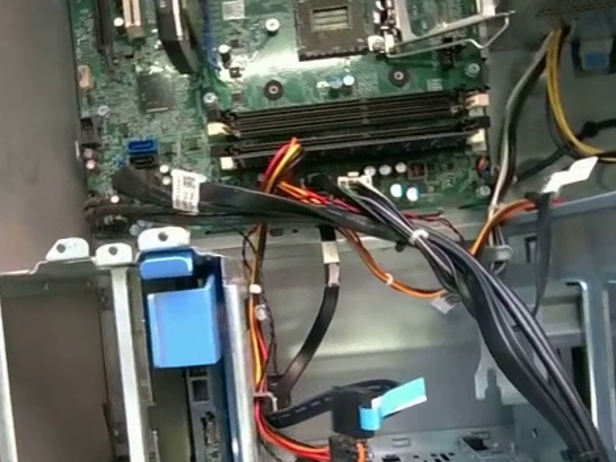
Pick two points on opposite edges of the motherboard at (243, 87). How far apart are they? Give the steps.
True size ≈ 24.1 cm
Endpoints: (78, 87), (484, 87)
Size in the image = 484 - 78 = 406 px
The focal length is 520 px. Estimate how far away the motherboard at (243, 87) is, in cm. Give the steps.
Distance from the camera = focal length · true size / size in the image = 520 · 24.1 / 406 = 30.9 cm
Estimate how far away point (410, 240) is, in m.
0.247
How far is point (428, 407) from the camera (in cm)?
33.0
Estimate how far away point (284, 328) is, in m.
0.331
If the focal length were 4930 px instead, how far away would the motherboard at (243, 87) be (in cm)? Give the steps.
Distance from the camera = focal length · true size / size in the image = 4930 · 24.1 / 406 = 292.6 cm
